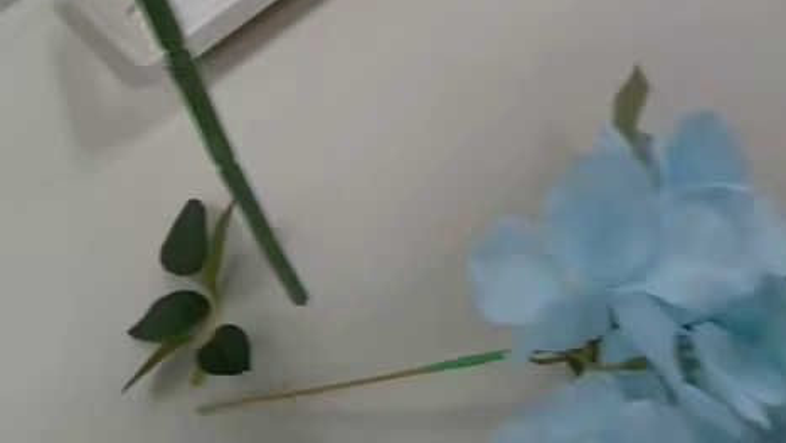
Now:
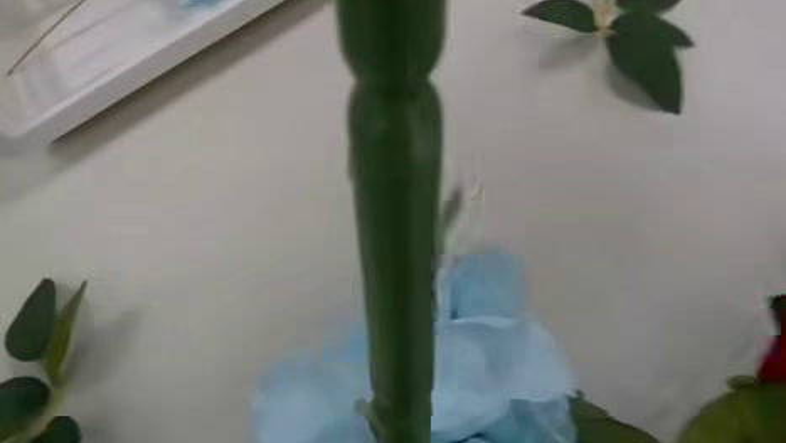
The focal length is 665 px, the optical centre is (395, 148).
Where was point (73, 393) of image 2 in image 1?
[233, 304]
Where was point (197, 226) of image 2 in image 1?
[338, 140]
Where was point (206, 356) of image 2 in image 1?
[364, 264]
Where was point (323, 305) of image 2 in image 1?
[485, 208]
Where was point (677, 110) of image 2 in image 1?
out of view
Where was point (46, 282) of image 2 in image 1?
[193, 202]
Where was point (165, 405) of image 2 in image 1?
[329, 312]
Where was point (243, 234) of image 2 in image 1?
[388, 144]
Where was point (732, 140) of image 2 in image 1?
out of view
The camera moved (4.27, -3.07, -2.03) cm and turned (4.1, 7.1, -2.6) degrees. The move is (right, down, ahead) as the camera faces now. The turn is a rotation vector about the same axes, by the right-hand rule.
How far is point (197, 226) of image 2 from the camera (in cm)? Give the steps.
In image 1: (338, 140)
Lens distortion: small
Without the rotation = (338, 140) rotated by (-4.1, -7.1, 2.6) degrees = (253, 183)
Parallax in x = 253 - 197 = 56 px
Pixels from centre = 253 - 395 = -142 px
Depth = (focal length * move right - pixels from centre * move ahead) / parallax = (665 * 4.27 - (-142) * (-2.03)) / 56 = (2839.55 - 288.26) / 56 = 2551.29 / 56 = 45.6 cm
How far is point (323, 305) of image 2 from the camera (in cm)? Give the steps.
In image 1: (485, 208)
Lens distortion: small
Without the rotation = (485, 208) rotated by (-4.1, -7.1, 2.6) degrees = (399, 258)
Parallax in x = 399 - 323 = 76 px
Pixels from centre = 399 - 395 = 4 px
Depth = (focal length * move right - pixels from centre * move ahead) / parallax = (665 * 4.27 - 4 * (-2.03)) / 76 = (2839.55 - (-8.12)) / 76 = 2847.67 / 76 = 37.5 cm
